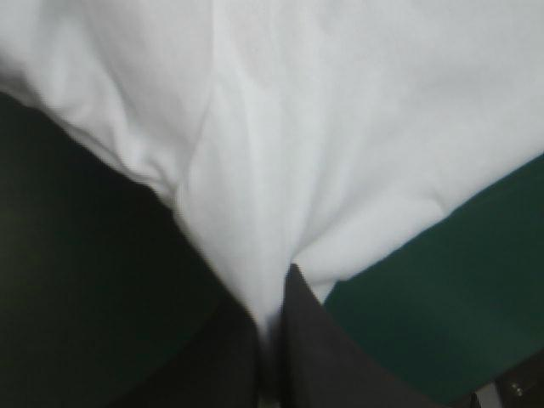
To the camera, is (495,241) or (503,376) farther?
(503,376)

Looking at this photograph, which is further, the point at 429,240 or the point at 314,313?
the point at 429,240

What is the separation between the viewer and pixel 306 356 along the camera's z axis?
73 millimetres

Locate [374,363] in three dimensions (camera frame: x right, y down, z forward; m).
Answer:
(0.018, 0.030, 0.072)

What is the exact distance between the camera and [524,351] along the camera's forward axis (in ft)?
0.693

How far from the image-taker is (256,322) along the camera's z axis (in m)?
0.087

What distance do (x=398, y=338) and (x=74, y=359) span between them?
0.443 feet

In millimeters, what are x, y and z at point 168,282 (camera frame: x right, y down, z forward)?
(-37, 37, 158)

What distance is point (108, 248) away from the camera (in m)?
0.149

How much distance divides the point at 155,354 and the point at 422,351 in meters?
0.121

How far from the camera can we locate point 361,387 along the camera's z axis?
0.207 feet

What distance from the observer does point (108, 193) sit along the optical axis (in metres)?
0.144

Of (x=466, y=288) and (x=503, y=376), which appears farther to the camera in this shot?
(x=503, y=376)

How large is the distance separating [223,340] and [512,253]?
0.556ft

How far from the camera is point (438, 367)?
0.201m

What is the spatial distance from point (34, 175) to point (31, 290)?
4.1cm

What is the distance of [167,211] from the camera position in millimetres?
151

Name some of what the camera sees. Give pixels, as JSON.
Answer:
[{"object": "cloth", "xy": [280, 144]}]
